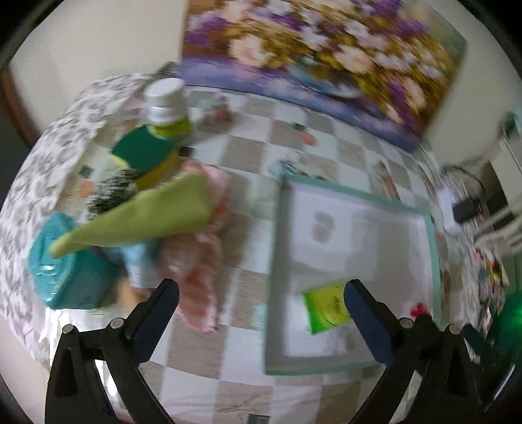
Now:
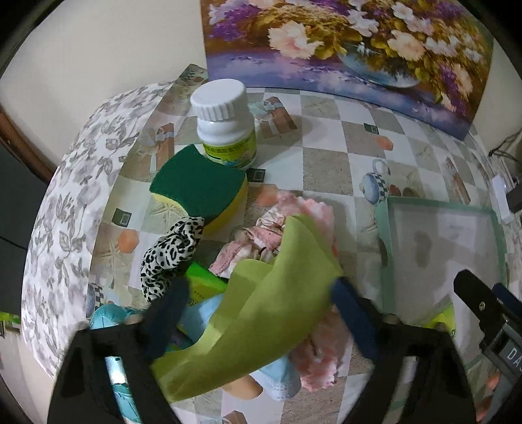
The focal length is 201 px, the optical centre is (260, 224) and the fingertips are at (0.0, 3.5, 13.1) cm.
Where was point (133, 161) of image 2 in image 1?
[104, 132]
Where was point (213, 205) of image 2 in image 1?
[145, 164]
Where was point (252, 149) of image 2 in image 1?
[184, 130]
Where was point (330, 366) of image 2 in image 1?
[209, 308]
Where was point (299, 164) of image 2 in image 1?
[221, 147]
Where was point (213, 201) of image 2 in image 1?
[147, 162]
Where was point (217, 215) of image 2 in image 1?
[146, 172]
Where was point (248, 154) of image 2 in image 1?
[180, 134]
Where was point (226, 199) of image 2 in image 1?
[154, 161]
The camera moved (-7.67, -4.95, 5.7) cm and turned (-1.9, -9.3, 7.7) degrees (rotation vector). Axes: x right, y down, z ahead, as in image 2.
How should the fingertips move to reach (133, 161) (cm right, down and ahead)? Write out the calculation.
Same point in image 1: (104, 132)
Lens distortion: too large to triangulate
Depth by eye ≈ 23.6 cm
Right of the camera ≈ -18.1 cm
Down from the camera ≈ -9.0 cm
Offset = (right, down, depth) − fingertips = (-18.1, -9.0, 23.6) − (0.0, 3.5, 13.1) = (-18.1, -12.5, 10.5) cm
Would closing now pinch that exact spot? no
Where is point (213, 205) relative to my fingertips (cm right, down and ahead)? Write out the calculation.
Same point in image 1: (145, 164)
Lens distortion: too large to triangulate
Depth by eye ≈ 19.1 cm
Right of the camera = (x − centre x) × depth / focal length = (213 − 260) × 19.1 / 201 = -4.5 cm
Down from the camera = (y − centre y) × depth / focal length = (205 − 224) × 19.1 / 201 = -1.8 cm
Offset = (right, down, depth) − fingertips = (-4.5, -1.8, 19.1) − (0.0, 3.5, 13.1) = (-4.5, -5.3, 6.0) cm
Would closing now pinch that exact spot? no
